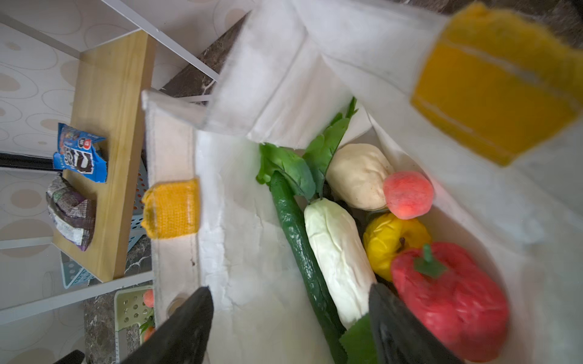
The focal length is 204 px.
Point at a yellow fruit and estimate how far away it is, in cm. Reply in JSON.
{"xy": [391, 239], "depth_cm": 19.0}
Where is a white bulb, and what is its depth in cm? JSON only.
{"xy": [337, 251], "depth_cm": 17.5}
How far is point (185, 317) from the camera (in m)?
0.073
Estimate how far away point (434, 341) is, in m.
0.061
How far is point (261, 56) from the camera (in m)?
0.092
